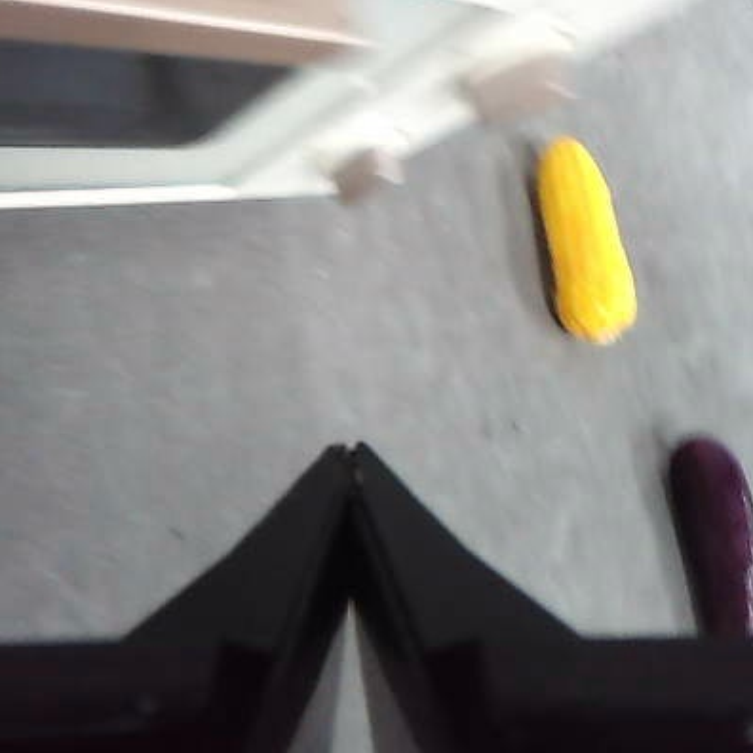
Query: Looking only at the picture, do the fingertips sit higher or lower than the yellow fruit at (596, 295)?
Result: lower
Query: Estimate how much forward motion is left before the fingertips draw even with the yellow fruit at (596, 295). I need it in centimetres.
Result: 36.3 cm
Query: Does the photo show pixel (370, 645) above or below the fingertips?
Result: below
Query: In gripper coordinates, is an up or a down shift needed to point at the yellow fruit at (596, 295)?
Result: down
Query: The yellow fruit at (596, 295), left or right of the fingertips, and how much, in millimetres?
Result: right: 143 mm
